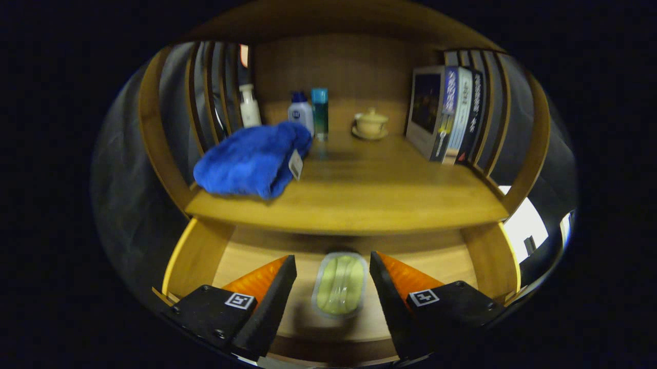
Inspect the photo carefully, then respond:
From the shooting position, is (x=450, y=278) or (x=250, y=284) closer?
(x=250, y=284)

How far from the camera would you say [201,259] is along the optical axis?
20.6cm

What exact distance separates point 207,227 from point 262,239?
4.52 inches

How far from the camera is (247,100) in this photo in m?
0.306

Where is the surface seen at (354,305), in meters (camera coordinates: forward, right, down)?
(0.187, 0.032, 0.190)

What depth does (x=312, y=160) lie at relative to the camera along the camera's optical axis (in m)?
0.320

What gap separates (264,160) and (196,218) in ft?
0.565

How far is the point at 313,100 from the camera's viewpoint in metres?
0.326

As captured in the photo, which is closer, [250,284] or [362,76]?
[250,284]

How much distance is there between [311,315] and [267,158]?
27.9 cm

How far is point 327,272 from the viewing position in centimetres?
23.5

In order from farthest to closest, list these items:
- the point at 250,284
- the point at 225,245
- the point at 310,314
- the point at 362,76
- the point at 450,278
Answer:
1. the point at 362,76
2. the point at 225,245
3. the point at 450,278
4. the point at 310,314
5. the point at 250,284

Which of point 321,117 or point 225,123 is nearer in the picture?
point 225,123

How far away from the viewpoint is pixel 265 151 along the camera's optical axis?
214mm

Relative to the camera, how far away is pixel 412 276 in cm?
9.1

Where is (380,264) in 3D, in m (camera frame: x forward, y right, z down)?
(0.118, 0.038, 0.067)

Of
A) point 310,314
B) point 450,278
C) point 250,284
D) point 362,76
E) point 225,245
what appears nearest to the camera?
point 250,284

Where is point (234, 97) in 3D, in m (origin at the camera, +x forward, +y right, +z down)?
(0.287, -0.233, -0.256)

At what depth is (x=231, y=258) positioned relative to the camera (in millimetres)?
266

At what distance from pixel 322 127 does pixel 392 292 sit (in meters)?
0.399

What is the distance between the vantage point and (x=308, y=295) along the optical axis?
219mm

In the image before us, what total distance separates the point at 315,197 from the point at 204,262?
25.5 centimetres

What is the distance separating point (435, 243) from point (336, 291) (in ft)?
0.724
